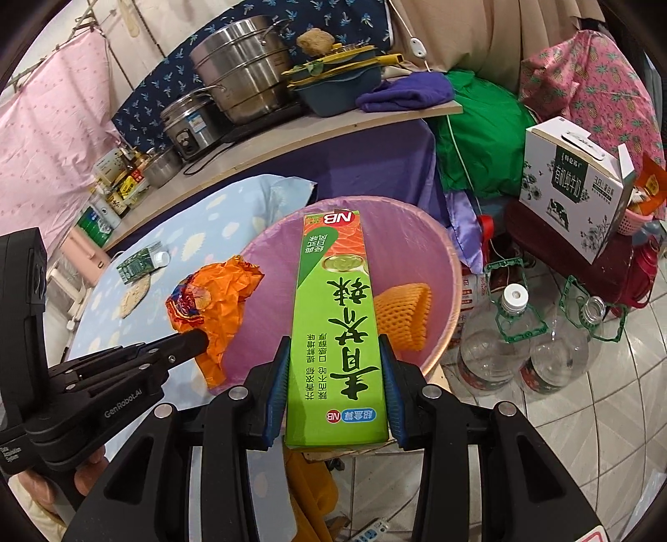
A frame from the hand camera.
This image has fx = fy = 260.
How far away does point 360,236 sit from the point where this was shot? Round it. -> About 16 cm
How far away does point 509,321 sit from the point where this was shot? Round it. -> About 45 cm
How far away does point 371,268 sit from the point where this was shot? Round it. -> About 33 cm
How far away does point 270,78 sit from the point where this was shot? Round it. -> About 54 cm
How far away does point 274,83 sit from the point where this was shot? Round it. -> About 55 cm
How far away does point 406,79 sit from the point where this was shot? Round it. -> About 44 cm
